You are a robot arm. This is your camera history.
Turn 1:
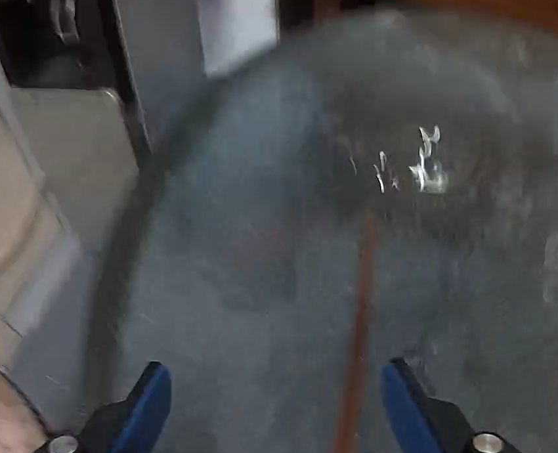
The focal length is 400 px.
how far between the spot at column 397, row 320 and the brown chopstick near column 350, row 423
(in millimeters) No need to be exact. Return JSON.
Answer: {"result_mm": 48}
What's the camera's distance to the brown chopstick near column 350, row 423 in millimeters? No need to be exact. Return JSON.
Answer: {"result_mm": 132}
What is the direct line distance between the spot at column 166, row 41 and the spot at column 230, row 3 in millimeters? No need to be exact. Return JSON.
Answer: {"result_mm": 151}
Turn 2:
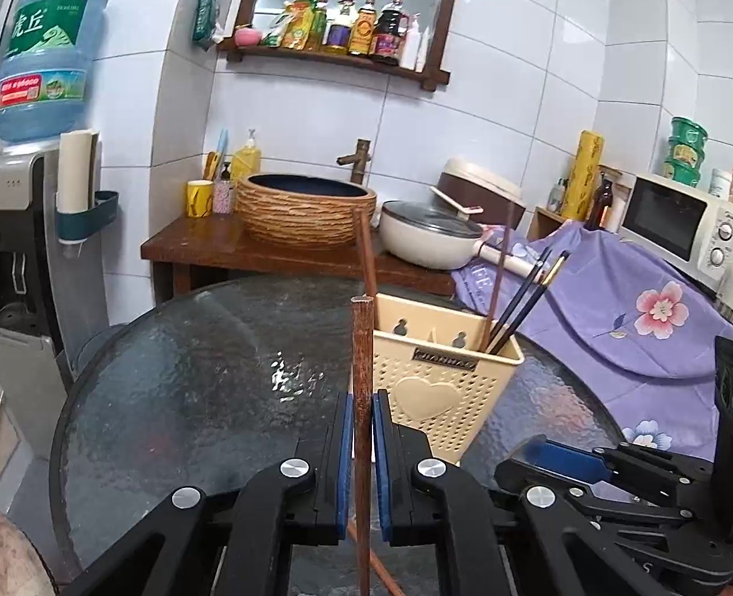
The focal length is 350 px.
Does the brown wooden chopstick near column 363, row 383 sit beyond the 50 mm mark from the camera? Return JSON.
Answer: {"result": true}
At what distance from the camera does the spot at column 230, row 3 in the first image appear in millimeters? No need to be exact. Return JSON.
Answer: {"result_mm": 707}
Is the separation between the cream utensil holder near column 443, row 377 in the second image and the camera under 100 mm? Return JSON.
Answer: {"result": false}
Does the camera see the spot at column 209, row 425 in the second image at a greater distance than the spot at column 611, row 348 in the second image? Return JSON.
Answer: {"result": false}
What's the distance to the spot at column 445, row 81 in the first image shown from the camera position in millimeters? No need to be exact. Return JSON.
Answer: {"result_mm": 288}
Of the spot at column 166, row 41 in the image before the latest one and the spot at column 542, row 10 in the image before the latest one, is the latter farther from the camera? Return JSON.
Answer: {"result": false}
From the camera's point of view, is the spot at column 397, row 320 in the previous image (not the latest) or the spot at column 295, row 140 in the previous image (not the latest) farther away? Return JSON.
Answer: {"result": "spot at column 295, row 140 in the previous image (not the latest)"}
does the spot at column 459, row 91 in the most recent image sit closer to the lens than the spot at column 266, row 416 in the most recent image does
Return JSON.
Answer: {"result": false}
